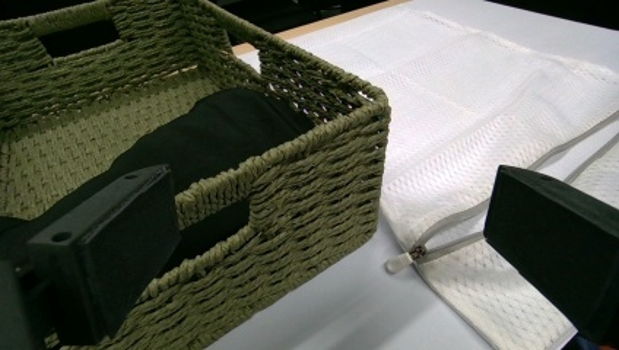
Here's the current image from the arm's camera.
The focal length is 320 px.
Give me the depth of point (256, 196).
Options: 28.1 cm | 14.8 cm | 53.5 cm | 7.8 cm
14.8 cm
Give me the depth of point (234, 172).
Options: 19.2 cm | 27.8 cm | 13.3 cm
13.3 cm
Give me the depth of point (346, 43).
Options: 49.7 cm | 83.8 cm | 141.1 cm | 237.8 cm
49.7 cm
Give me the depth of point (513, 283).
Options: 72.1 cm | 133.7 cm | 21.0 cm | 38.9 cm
21.0 cm
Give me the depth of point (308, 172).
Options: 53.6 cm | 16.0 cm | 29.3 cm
16.0 cm
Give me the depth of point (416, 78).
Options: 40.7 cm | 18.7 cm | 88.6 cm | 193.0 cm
40.7 cm
